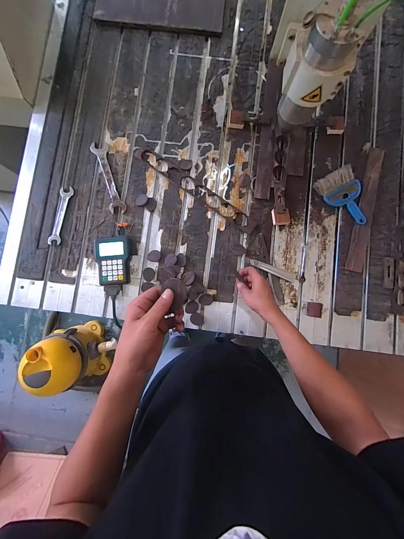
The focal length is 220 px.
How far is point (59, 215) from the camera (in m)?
0.705
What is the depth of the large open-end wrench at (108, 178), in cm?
72.7
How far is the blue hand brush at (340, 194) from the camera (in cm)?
71.4
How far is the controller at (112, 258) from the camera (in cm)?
69.0
